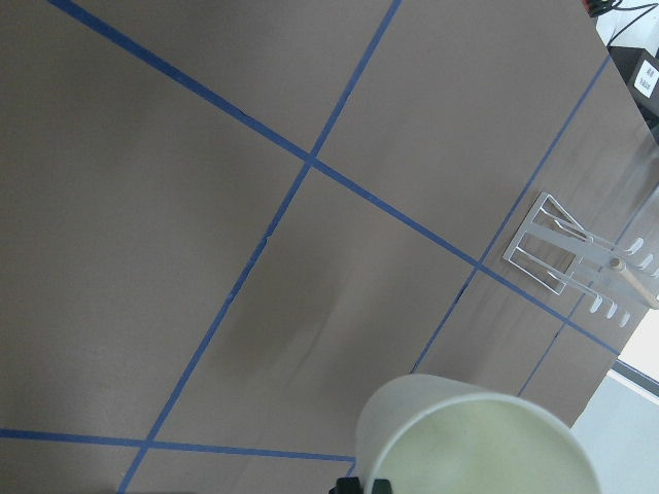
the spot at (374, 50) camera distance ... 0.54 m.
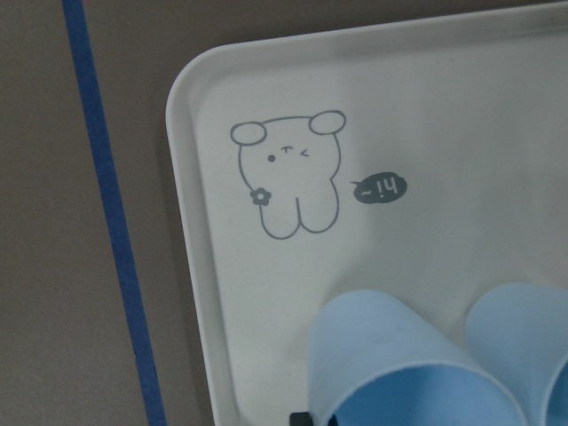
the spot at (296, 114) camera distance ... 0.22 m.
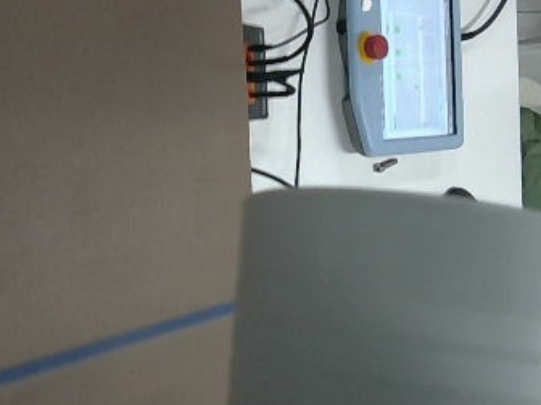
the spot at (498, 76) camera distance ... 1.10 m.
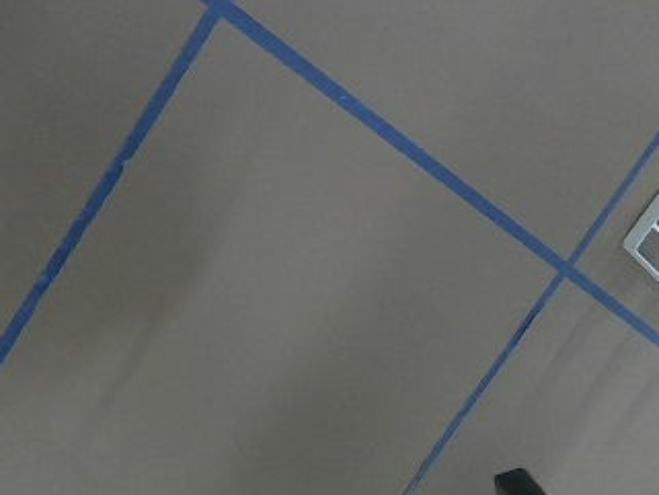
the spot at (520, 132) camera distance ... 0.70 m.
